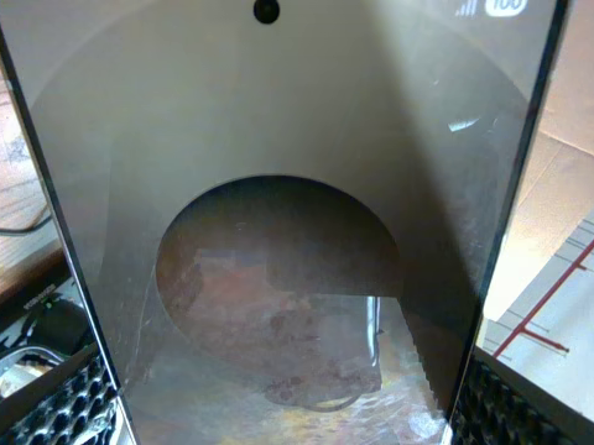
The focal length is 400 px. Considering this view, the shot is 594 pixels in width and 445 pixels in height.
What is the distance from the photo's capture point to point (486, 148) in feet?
0.20

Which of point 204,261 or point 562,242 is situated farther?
point 562,242

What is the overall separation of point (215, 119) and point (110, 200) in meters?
0.02

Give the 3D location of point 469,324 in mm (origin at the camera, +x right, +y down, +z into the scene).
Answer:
(33, 20, 78)

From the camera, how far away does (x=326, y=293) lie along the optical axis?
0.251 feet

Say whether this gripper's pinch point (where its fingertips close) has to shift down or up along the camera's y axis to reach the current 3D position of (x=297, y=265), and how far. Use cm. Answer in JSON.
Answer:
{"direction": "up", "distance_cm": 2.6}

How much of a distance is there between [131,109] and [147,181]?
0.038 feet

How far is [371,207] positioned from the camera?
0.07m

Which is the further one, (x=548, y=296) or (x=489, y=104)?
(x=548, y=296)

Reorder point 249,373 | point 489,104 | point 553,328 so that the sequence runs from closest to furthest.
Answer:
point 489,104 → point 249,373 → point 553,328

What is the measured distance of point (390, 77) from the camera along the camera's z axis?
0.192 feet

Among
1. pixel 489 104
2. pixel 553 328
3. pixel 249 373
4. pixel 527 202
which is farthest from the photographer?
pixel 553 328

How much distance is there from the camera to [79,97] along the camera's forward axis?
59 mm

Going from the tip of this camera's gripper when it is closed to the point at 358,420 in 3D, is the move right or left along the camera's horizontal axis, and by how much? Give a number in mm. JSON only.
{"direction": "right", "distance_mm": 18}

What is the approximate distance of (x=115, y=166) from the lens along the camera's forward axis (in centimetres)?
6.4

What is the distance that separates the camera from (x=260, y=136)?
62 millimetres

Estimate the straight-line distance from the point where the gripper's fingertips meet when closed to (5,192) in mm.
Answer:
355

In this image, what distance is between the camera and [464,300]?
76 mm

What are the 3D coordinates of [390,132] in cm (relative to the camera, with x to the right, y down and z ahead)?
(1.4, -1.4, 6.3)

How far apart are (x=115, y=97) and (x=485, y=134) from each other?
2.20 inches

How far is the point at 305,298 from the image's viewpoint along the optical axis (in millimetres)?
77

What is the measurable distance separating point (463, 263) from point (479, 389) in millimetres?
30

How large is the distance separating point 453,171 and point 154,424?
88 millimetres

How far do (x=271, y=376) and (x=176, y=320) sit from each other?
2.4 cm

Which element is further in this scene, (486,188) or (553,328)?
(553,328)

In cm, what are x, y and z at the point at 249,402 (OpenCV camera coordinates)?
(-1.1, 4.1, 9.1)

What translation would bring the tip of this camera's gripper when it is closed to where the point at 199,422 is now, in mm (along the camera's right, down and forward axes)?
(-19, 14, 0)
